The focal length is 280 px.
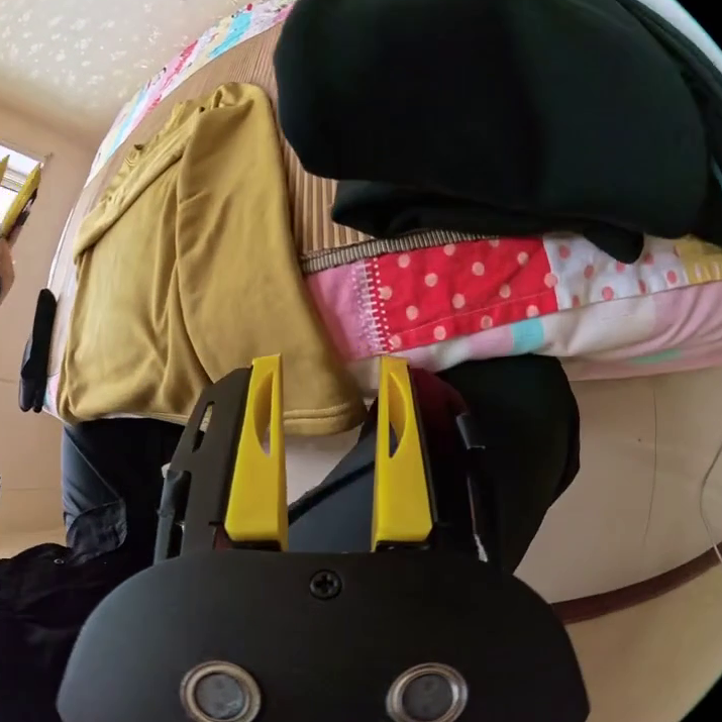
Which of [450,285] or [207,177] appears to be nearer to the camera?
[450,285]

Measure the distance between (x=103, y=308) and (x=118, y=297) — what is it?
55 mm

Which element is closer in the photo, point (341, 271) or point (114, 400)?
point (341, 271)

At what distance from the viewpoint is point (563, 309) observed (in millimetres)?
154

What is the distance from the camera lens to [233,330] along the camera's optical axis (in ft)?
0.724

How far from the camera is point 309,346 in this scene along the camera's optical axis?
203 millimetres

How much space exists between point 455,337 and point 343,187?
11.7 cm

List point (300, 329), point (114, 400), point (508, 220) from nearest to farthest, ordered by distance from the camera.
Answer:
point (508, 220) < point (300, 329) < point (114, 400)

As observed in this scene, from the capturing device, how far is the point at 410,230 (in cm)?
17.1

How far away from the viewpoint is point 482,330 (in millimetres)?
174

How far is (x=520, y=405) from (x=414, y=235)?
0.421 feet

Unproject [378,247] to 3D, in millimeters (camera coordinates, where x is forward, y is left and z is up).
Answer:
(182, -13, 76)

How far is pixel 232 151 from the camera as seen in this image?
26.6 centimetres

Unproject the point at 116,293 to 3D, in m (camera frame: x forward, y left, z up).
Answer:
(0.305, 0.350, 0.101)

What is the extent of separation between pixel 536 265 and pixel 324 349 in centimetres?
15.4

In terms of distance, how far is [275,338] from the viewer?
209 millimetres

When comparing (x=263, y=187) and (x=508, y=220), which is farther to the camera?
(x=263, y=187)

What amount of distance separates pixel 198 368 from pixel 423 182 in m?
0.238

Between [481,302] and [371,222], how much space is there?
0.085 m

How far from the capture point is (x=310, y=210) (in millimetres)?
209

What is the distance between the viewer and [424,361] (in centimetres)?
19.0

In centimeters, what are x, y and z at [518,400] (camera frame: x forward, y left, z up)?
(16.9, -10.3, -2.5)

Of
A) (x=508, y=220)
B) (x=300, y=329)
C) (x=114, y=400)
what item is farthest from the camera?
(x=114, y=400)
